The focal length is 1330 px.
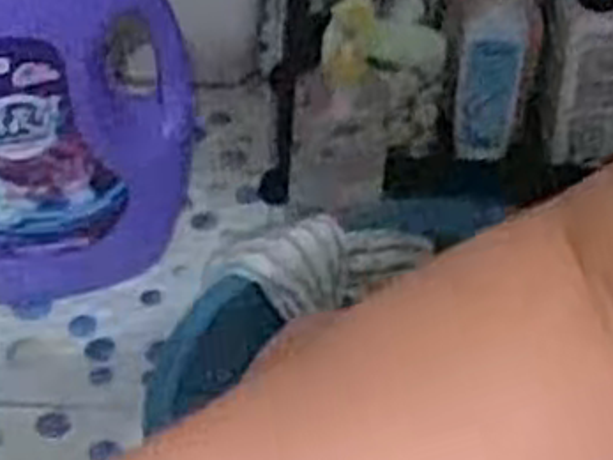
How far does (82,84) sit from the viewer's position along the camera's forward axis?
3.171 feet

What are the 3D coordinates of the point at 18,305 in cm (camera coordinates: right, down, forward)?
(-23.5, 6.1, 108.5)

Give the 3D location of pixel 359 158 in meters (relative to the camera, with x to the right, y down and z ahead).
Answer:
(0.044, -0.060, 1.109)

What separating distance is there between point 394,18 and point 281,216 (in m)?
0.23

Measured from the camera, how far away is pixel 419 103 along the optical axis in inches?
44.48

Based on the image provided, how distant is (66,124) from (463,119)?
1.169 feet

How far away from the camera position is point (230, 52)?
4.651 ft

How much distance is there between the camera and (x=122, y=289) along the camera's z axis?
3.649ft

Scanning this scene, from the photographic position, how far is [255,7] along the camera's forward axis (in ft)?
4.51

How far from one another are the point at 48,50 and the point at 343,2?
0.27 meters

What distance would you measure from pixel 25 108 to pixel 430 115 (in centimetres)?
35.6

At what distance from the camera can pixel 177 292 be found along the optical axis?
1.13 m

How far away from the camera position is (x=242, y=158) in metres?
1.29

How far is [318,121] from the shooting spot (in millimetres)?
1061

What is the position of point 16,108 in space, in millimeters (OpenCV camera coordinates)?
(-209, -87, 953)

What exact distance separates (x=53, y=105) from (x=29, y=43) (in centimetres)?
5.2

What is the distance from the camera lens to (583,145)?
118.0 centimetres
